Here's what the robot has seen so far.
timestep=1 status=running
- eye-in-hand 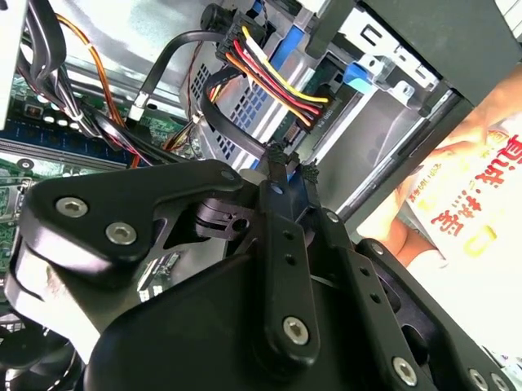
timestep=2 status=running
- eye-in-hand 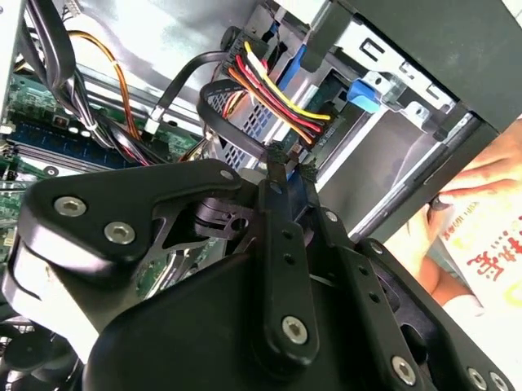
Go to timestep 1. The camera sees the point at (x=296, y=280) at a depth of 8 cm.
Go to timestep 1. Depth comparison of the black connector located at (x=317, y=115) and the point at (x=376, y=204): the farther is the point at (x=376, y=204).
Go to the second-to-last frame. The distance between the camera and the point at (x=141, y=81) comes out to 28 cm.
